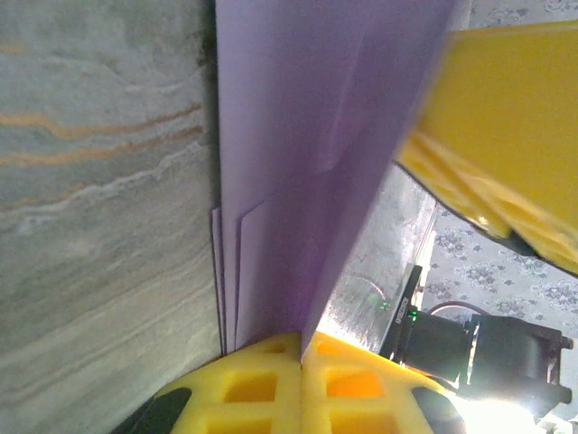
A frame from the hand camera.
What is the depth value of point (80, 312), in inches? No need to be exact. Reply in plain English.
Its depth is about 2 inches.
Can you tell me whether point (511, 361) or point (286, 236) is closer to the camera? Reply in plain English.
Point (286, 236) is in front.
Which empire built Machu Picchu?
The Inca Empire
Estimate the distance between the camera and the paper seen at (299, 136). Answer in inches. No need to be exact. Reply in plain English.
The camera is 3 inches from the paper seen at (299, 136).
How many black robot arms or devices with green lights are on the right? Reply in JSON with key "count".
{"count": 1}
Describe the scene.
Yellow gripper fingers at the bottom of the view are close to some thin purple sheets that look like paper or card, on a grey marbled surface with orange-brown veins. Another yellow gripper-like part reaches in from the right. Behind it are a black device with small green lights, a bright glare and a floral-patterned background.
